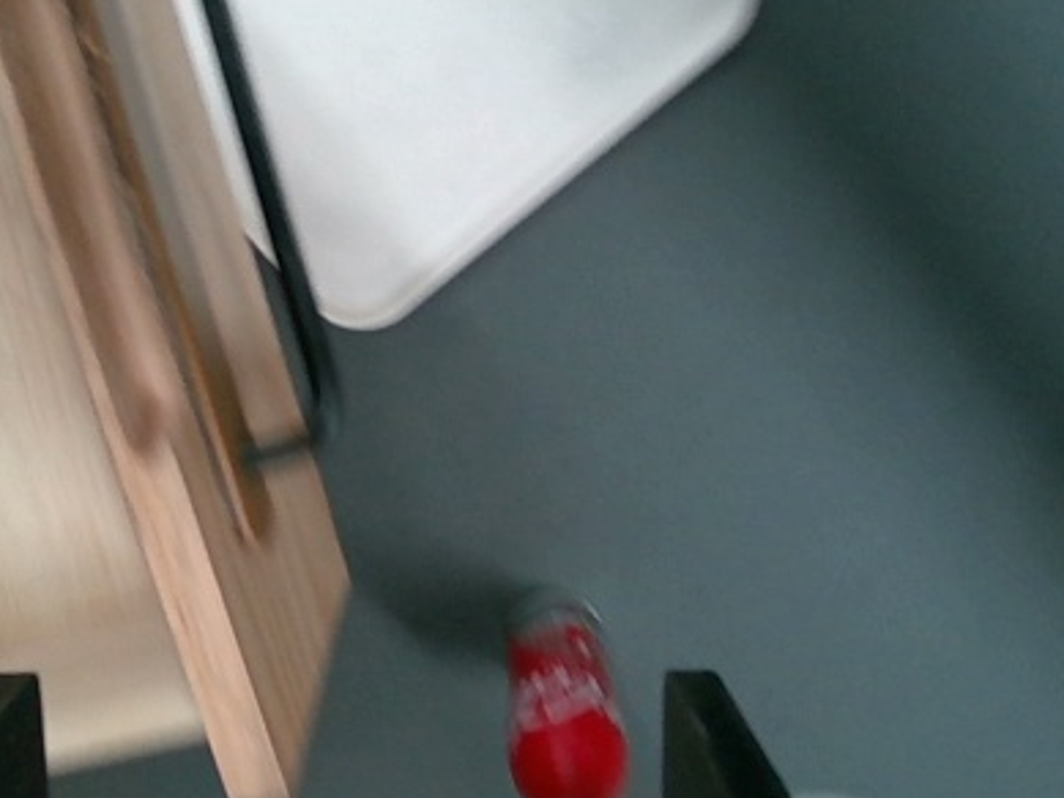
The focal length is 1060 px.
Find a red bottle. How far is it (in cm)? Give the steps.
Location: (570, 739)
Edge pixels: (510, 755), (627, 755)
Size in the image = 627 - 510 = 117 px
Physical size ≈ 5.0 cm
Distance = focal length · physical size / size in the image = 1060 · 5.0 / 117 = 45.3 cm
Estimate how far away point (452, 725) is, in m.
0.580
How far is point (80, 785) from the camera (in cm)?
60.8
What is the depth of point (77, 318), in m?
0.222
